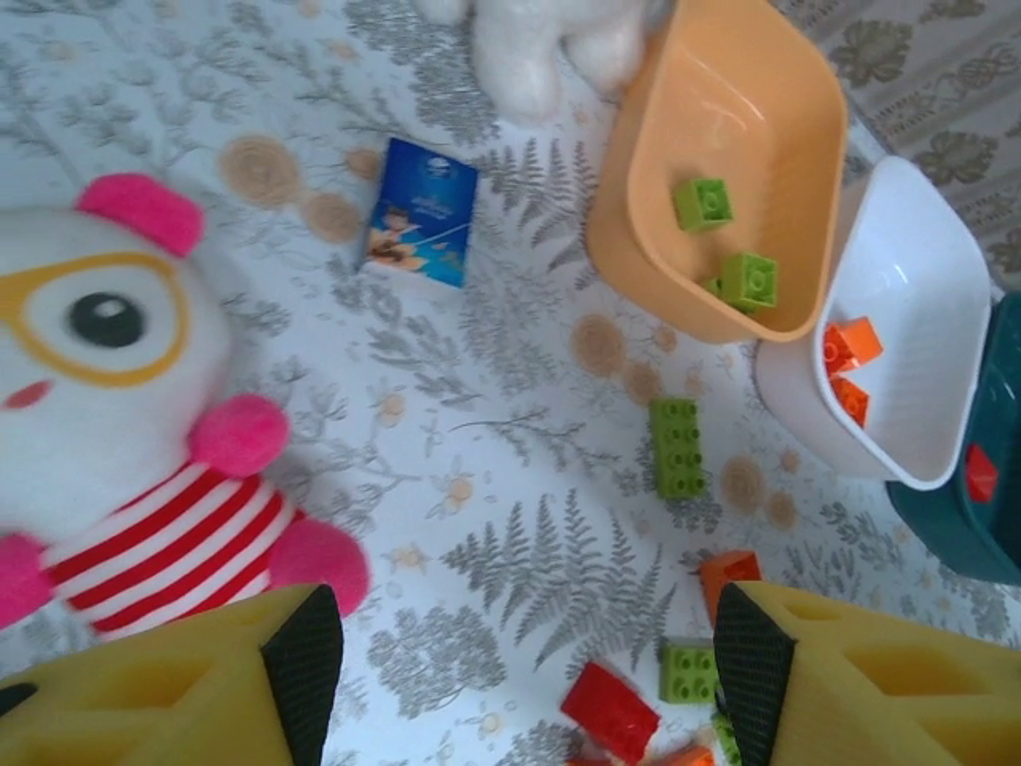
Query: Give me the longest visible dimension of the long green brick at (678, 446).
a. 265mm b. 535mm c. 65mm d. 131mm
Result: c.
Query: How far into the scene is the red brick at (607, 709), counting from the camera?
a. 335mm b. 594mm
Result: a.
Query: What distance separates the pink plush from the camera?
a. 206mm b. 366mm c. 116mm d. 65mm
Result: a.
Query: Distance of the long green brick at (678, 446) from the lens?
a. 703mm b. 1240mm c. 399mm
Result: c.
